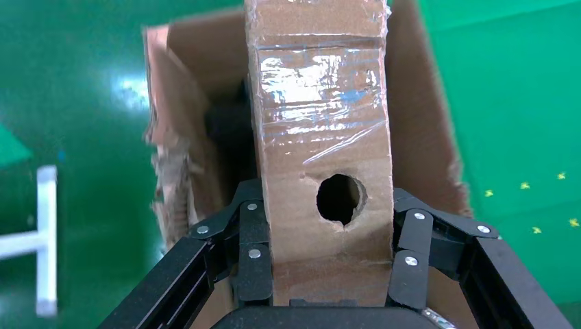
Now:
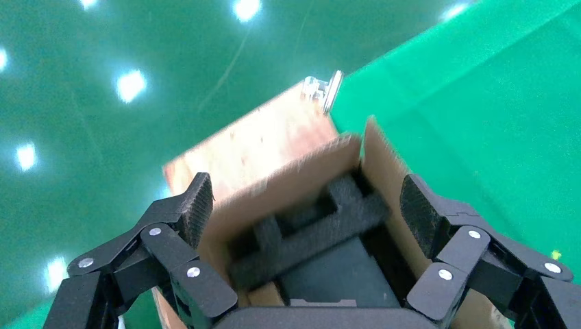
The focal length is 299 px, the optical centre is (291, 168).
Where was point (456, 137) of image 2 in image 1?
[470, 72]
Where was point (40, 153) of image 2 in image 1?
out of view
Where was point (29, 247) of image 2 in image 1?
[27, 51]
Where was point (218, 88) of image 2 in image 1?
out of view
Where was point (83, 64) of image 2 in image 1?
out of view
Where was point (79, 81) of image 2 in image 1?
out of view
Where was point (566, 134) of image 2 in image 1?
[562, 99]
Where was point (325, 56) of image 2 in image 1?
out of view
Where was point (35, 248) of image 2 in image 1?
[33, 54]
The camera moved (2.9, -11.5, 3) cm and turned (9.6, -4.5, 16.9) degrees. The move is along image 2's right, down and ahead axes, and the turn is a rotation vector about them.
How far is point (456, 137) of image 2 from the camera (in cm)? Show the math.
Match in image 1: (470, 72)
Lens distortion: small
With the camera's turn undone = (470, 72) rotated by (-9.6, 4.5, -16.9) degrees = (464, 71)
Parallax in y = 71 − 137 = -66 px
Pixels from centre = 71 − 168 = -97 px
Depth = (focal length × move down − pixels from centre × move ahead) / parallax = (299 × (-11.5) − (-97) × 3) / (-66) = (-3438.5 − (-291)) / (-66) = -3147.5 / (-66) = 47.7 cm
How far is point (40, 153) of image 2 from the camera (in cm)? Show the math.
Match in image 1: out of view, so can't triangulate
Depth by eye ≈ 53.1 cm
